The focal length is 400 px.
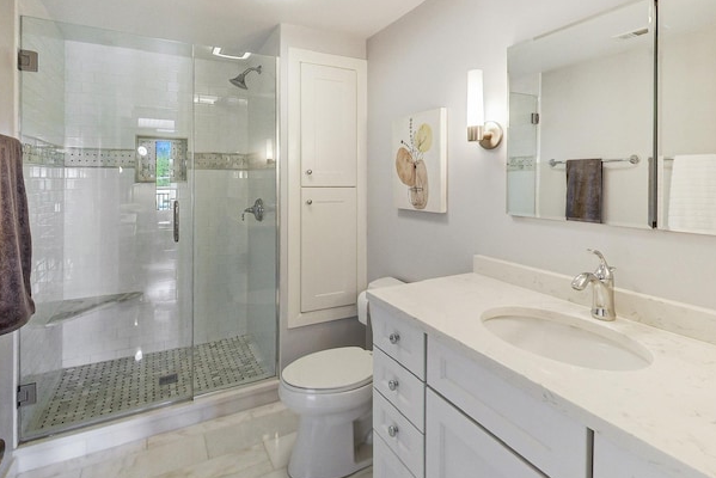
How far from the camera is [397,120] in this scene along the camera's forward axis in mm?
2285

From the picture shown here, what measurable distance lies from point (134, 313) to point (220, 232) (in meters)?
0.78

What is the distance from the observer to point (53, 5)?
2.08 metres

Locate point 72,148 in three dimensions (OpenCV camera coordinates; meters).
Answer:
(-1.77, -0.56, 2.45)

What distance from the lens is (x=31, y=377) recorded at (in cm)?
194

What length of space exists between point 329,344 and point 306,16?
197 centimetres

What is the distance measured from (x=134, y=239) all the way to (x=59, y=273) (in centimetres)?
46

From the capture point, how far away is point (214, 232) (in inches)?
110

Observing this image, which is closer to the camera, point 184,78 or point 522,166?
point 522,166

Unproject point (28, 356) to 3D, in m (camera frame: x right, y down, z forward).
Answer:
(-1.60, 0.57, 1.91)

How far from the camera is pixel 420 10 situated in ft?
6.93

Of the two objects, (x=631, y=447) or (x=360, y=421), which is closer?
(x=631, y=447)

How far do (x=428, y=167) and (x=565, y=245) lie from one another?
2.67ft

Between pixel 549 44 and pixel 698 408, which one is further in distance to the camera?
pixel 549 44

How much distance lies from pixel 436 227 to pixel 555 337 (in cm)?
90

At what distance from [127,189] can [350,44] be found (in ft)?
5.63

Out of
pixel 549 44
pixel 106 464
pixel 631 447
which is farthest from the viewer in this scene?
pixel 106 464

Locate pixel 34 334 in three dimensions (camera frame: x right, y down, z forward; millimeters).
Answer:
(-1622, 476, 1977)

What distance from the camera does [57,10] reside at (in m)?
2.13

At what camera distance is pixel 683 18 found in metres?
1.11

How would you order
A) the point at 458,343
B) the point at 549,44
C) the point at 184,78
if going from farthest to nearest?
1. the point at 184,78
2. the point at 549,44
3. the point at 458,343

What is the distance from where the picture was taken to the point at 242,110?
9.12 ft

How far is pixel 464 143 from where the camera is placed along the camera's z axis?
1.87 m
